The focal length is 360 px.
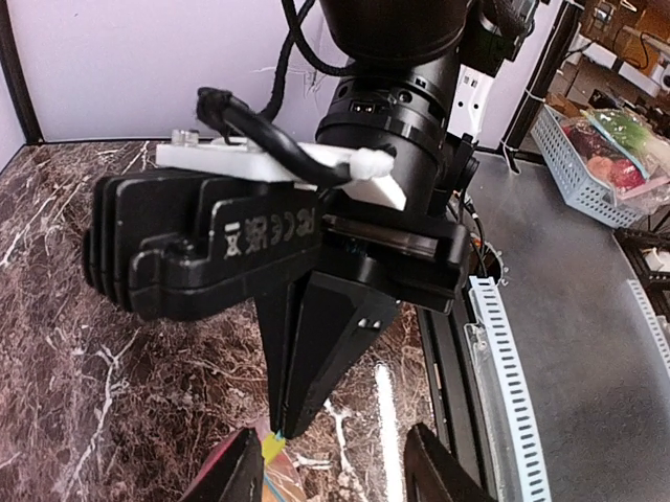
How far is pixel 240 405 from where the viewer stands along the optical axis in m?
0.313

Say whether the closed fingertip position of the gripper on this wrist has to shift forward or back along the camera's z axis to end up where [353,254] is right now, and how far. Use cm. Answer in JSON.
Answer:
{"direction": "forward", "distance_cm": 2.7}

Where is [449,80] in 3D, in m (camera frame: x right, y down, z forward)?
(0.057, -0.079, 0.145)

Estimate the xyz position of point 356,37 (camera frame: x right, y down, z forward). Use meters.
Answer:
(0.011, -0.075, 0.110)

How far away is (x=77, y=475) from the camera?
0.767ft

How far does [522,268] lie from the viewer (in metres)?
0.475

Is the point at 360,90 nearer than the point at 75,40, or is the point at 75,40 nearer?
the point at 360,90

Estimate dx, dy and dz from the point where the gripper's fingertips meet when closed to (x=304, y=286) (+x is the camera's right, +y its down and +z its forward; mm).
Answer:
(-11, -42, 41)

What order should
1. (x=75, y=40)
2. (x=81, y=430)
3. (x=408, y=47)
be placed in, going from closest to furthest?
(x=408, y=47) → (x=81, y=430) → (x=75, y=40)

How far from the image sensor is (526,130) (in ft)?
2.055

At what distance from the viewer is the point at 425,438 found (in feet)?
0.263

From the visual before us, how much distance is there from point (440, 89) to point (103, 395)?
375 millimetres

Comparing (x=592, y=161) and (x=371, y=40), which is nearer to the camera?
(x=371, y=40)

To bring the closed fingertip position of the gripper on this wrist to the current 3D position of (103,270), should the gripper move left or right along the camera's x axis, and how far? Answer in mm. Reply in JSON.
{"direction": "left", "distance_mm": 44}

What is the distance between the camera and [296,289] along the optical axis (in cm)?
13.0

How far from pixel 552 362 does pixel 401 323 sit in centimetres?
21.0

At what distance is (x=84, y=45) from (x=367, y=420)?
728mm

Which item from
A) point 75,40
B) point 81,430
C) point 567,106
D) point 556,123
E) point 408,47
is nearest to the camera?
point 408,47

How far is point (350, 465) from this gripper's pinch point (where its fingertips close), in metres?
0.243

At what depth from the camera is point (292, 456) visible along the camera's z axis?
0.948 ft

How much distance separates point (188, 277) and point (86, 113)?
748 millimetres

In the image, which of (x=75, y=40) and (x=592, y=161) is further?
(x=592, y=161)

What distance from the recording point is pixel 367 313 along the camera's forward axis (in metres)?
0.127

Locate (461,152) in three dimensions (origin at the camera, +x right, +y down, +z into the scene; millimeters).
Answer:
(158, -118, 390)

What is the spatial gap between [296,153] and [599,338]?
552 mm

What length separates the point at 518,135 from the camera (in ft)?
2.100

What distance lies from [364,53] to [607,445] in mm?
498
